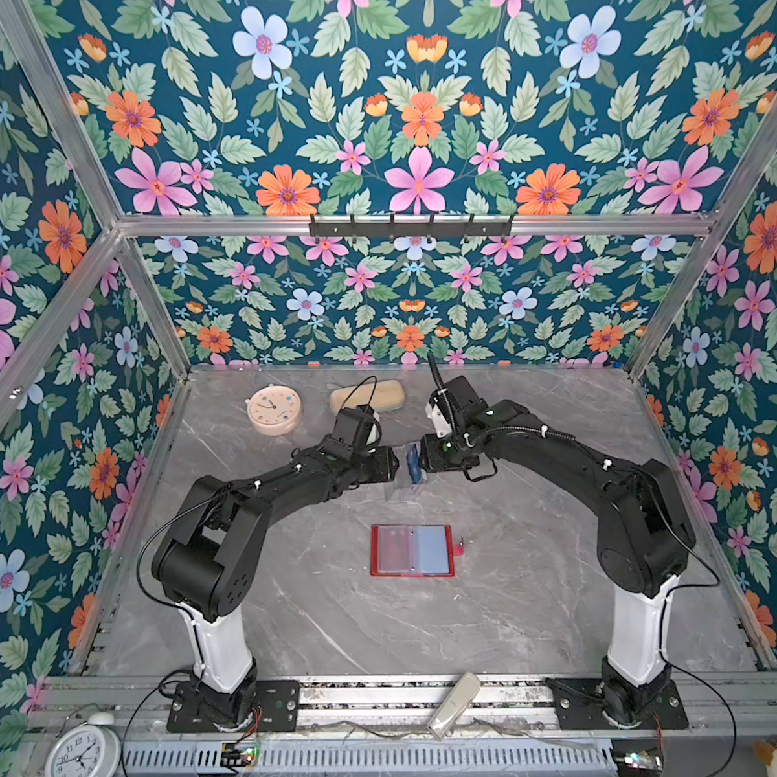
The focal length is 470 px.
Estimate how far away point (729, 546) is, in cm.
96.1
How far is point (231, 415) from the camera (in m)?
1.152
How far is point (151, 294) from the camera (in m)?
1.069
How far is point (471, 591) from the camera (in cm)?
87.9
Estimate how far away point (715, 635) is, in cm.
82.9
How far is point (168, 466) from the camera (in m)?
1.061
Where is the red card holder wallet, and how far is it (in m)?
(397, 551), 0.916 m
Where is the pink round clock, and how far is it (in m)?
(274, 410), 1.114 m
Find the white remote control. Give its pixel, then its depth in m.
(456, 704), 0.721 m
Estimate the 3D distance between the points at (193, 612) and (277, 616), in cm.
35.7
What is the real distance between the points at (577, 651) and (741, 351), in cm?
64.3
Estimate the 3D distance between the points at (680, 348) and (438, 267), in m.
0.593
